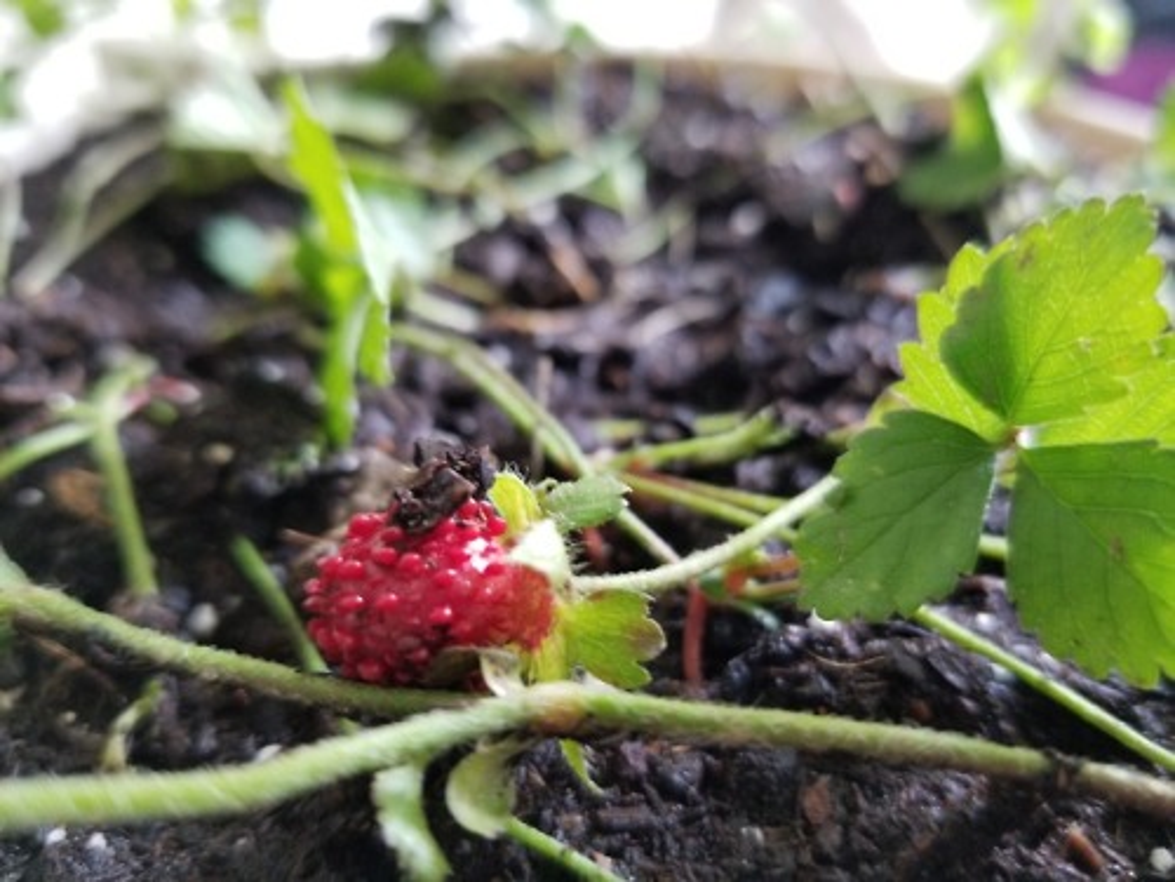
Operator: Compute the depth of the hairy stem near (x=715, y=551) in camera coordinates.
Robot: 0.114 m
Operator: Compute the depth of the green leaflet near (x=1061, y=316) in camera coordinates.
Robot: 0.108 m
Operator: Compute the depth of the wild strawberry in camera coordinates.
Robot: 0.103 m
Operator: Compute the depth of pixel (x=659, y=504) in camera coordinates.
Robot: 0.136 m
